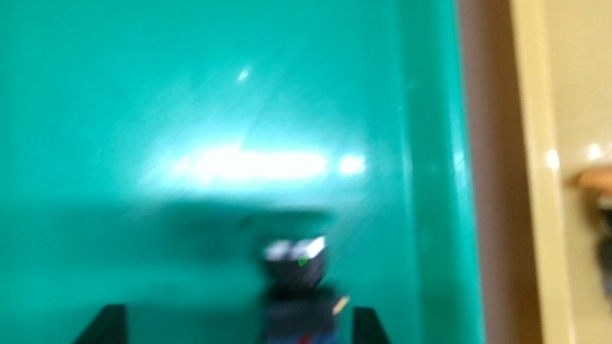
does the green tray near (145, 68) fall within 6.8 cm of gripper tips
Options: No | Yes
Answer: No
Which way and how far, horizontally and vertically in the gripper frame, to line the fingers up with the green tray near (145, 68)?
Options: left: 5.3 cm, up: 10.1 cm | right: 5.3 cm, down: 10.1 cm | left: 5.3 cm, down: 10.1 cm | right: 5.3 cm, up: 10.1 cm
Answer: left: 5.3 cm, up: 10.1 cm
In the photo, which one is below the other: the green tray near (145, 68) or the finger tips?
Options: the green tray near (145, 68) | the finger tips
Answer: the finger tips
